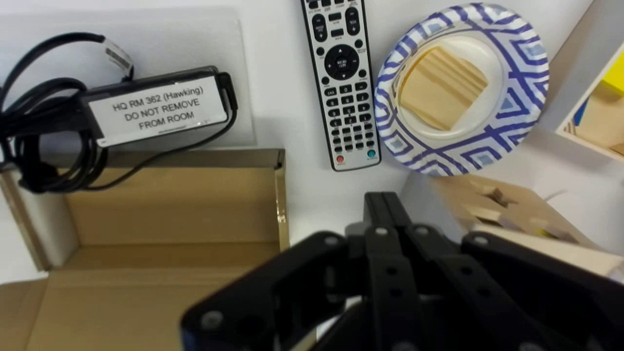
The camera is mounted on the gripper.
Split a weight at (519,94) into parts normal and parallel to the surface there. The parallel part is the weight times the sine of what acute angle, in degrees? 67 deg
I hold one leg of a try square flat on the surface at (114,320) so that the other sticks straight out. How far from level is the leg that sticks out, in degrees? 25 deg
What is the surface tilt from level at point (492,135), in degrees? 53 deg
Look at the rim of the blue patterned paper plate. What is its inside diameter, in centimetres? 14.2 centimeters
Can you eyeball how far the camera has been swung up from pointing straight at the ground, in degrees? 27 deg
